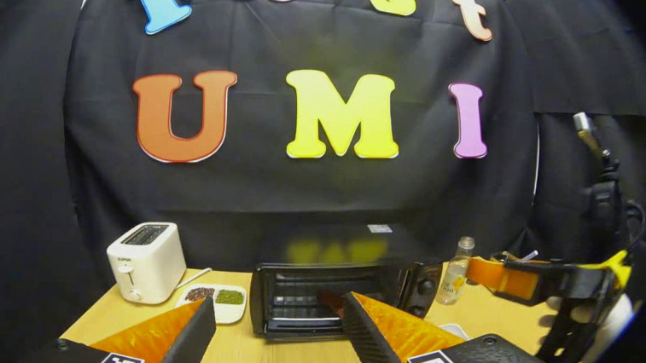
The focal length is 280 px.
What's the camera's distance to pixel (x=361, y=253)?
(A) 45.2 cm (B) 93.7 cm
(A)
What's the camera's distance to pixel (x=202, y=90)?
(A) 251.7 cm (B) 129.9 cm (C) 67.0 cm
(C)
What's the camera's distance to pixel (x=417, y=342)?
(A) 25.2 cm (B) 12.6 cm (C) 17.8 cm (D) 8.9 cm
(D)
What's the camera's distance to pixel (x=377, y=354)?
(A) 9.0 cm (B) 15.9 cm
(A)
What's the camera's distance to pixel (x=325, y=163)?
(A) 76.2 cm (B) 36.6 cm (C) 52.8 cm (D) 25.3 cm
(A)
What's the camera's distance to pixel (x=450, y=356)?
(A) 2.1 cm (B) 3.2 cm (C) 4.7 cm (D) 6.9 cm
(D)
